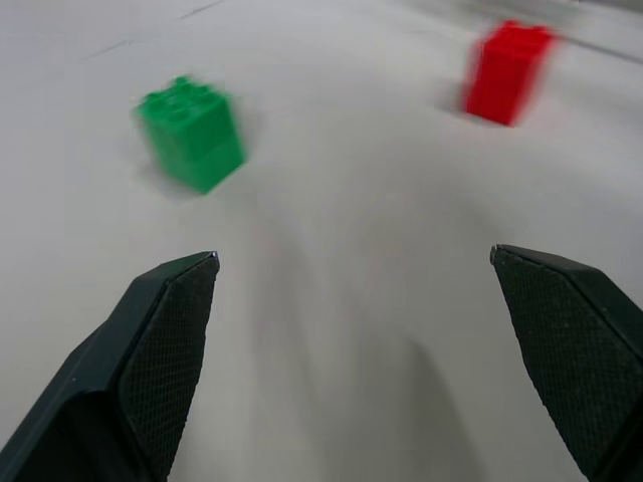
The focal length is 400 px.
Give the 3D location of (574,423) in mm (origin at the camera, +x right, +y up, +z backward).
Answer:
(45, -33, -70)

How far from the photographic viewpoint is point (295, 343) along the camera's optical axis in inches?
5.34

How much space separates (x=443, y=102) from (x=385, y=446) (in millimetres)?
190

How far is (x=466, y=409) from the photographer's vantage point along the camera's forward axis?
11.4 cm

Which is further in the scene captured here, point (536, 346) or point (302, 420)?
point (302, 420)

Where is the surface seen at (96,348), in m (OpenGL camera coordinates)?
(-0.035, -0.017, -0.061)

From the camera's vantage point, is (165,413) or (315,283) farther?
(315,283)

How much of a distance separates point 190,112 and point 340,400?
0.131m

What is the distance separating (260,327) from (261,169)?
9.3 cm

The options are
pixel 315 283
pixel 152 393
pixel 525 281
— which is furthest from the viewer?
pixel 315 283

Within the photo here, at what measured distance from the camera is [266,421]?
118 millimetres

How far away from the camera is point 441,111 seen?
0.224 metres

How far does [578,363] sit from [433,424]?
0.186ft

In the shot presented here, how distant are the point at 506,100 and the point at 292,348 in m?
0.164

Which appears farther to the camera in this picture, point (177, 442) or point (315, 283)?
point (315, 283)

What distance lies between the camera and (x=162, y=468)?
6.5 centimetres

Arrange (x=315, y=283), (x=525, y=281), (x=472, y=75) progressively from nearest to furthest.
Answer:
(x=525, y=281) → (x=315, y=283) → (x=472, y=75)

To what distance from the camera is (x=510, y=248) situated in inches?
3.79

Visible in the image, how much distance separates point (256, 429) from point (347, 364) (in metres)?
0.034

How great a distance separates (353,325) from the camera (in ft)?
0.457

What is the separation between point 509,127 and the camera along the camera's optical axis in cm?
21.2

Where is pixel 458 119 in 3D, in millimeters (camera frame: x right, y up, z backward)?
(76, 67, -219)

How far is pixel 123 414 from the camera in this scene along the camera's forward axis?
5.7 cm
